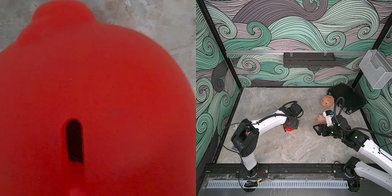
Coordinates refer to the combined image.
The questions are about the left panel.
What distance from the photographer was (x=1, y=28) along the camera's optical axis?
163mm

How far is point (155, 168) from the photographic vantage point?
0.244ft

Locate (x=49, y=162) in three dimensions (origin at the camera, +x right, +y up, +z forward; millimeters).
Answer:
(-14, -17, 70)

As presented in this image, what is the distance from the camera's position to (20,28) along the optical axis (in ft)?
0.534

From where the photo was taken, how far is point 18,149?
7.1cm

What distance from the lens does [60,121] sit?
0.071m

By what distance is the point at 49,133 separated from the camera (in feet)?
0.232

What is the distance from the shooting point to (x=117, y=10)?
161 millimetres

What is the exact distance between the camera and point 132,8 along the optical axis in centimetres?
16.1

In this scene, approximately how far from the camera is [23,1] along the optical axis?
16.1 centimetres
